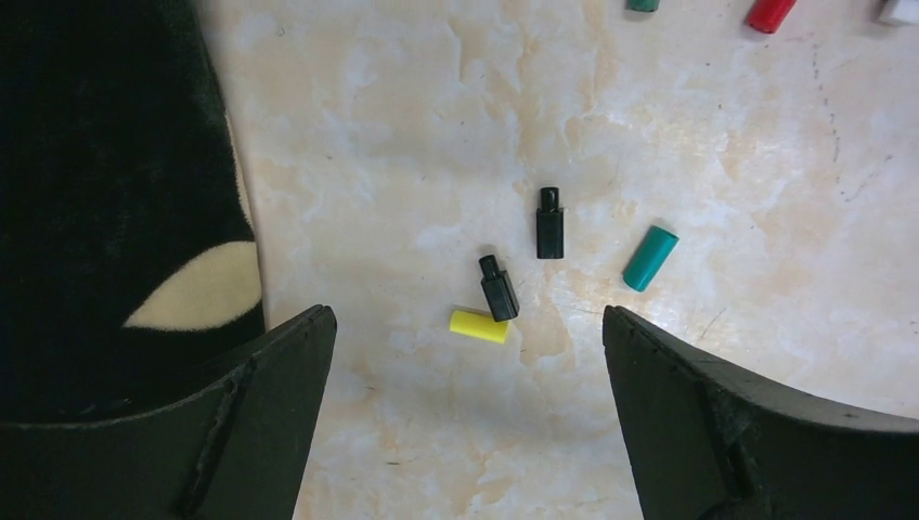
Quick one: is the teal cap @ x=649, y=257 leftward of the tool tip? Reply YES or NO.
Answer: NO
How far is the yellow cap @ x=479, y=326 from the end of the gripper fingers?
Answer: Measured from the fingertips, the yellow cap @ x=479, y=326 is 0.099 m away.
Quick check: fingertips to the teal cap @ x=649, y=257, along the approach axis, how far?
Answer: For the fingertips to be even with the teal cap @ x=649, y=257, the arm must advance 0.060 m.
